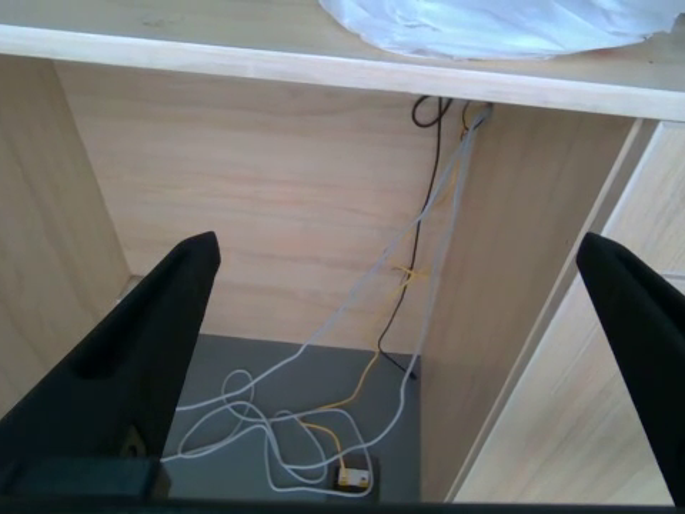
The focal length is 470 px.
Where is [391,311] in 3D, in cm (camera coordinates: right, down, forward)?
(12.2, 13.4, 114.6)

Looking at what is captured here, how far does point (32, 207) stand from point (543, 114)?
82.2 centimetres

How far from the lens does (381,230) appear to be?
0.99 meters

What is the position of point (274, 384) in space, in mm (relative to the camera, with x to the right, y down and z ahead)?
(-168, 321, 1198)

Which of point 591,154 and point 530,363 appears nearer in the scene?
point 591,154

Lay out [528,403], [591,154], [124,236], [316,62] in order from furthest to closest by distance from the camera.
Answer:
[124,236]
[528,403]
[591,154]
[316,62]

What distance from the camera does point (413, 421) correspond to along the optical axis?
1.13 m

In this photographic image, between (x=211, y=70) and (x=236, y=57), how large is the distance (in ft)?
0.06

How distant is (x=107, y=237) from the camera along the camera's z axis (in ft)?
3.48

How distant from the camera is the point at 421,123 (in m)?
0.83

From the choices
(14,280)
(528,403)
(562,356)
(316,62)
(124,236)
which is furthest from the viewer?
(124,236)

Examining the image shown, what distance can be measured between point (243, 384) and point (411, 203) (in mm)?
631

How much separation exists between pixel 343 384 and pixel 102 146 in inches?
29.74

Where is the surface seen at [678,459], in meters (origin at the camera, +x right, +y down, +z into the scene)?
(0.066, 0.040, 0.089)

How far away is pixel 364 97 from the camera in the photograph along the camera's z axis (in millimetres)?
819

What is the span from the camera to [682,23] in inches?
15.62

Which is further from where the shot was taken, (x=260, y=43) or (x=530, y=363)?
(x=530, y=363)

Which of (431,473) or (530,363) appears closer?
(530,363)

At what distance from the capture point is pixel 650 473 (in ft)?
1.93

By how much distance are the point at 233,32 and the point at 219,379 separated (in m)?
1.05

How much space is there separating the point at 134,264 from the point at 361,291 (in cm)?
54.9

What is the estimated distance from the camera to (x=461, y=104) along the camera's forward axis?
792 millimetres

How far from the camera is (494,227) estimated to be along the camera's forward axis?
2.133 ft
